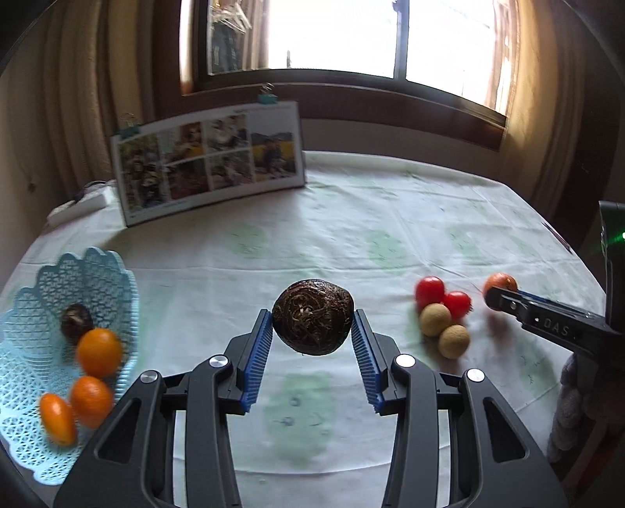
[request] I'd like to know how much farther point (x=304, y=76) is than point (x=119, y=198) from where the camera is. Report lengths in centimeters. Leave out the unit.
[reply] 37.8
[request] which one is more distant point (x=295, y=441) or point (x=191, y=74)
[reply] point (x=191, y=74)
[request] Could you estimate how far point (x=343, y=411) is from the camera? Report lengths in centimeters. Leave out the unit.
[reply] 13.3
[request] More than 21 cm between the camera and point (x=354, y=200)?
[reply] Yes
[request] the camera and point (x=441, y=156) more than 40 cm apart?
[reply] Yes
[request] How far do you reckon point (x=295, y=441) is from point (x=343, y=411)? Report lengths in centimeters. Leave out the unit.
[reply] 3.7
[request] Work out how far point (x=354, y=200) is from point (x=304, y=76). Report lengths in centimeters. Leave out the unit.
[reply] 60.5
